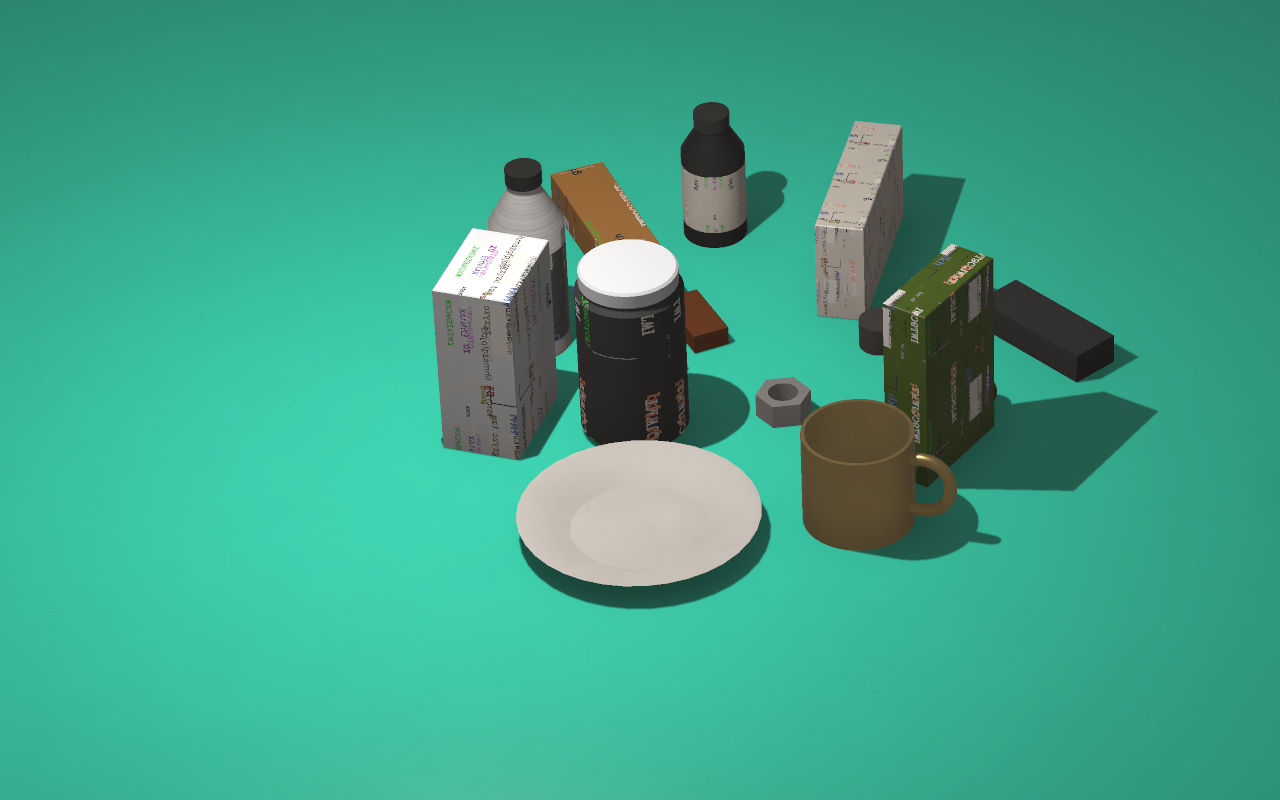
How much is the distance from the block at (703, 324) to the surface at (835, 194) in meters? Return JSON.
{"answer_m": 0.15}

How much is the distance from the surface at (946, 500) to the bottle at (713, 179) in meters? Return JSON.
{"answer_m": 0.45}

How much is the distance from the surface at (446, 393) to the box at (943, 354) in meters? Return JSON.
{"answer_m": 0.40}

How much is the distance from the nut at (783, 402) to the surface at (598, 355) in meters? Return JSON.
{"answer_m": 0.16}

